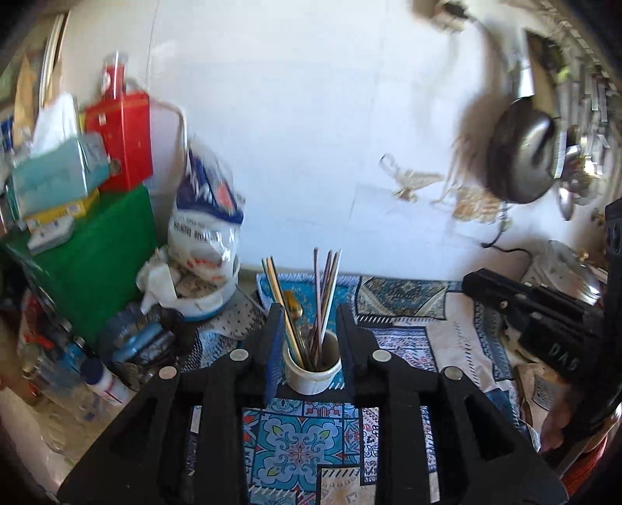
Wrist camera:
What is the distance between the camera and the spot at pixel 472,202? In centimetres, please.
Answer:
41 centimetres
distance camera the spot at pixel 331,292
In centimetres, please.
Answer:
35 centimetres
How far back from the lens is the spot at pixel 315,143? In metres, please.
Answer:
0.37 metres
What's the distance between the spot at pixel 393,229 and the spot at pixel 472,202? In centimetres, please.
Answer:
18 centimetres
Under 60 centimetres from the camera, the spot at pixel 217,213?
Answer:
yep
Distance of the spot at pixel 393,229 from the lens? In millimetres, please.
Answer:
459 millimetres
